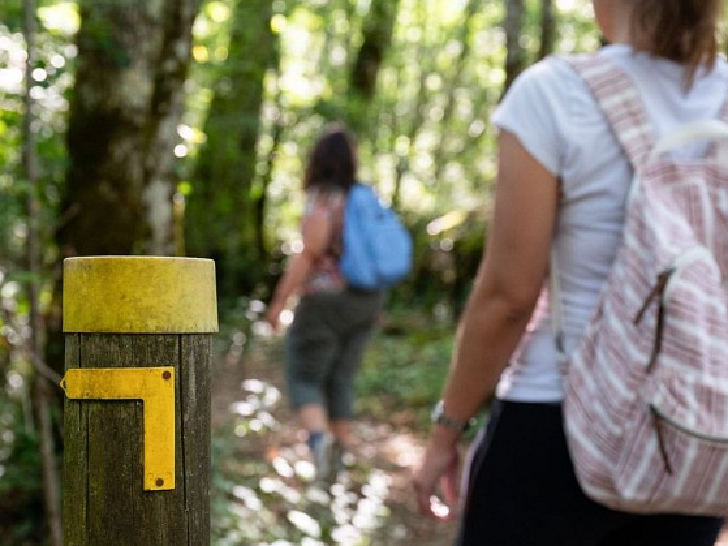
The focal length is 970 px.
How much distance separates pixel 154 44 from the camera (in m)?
4.78

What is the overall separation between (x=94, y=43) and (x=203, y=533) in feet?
12.0

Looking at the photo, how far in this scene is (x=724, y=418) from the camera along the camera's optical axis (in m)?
1.64

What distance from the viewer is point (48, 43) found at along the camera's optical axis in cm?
407

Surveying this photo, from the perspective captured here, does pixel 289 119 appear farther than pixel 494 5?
No

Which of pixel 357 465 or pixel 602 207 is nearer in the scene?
pixel 602 207

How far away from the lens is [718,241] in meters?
1.76

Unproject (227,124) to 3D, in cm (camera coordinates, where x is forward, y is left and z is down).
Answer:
(1212, 172, -187)

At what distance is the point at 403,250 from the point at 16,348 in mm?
2517

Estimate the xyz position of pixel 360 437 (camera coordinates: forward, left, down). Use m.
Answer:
(8.53, 0.04, 1.45)

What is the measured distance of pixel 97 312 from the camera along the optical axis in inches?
53.5

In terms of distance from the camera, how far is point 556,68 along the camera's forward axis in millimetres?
1866

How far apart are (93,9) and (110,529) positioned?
12.1 ft

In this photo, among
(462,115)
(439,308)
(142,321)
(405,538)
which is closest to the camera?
(142,321)

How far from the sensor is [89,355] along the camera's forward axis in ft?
4.48

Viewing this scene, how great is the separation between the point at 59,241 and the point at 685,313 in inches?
152

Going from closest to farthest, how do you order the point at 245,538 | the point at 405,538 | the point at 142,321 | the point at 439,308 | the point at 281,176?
the point at 142,321 < the point at 245,538 < the point at 405,538 < the point at 439,308 < the point at 281,176

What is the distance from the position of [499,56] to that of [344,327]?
1471 centimetres

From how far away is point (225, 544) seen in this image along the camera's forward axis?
4.12 meters

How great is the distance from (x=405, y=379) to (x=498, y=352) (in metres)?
8.28

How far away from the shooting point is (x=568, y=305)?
6.09 feet

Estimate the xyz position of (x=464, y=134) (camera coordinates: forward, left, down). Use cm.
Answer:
(1976, -203, -280)

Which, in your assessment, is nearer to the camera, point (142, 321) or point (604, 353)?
point (142, 321)
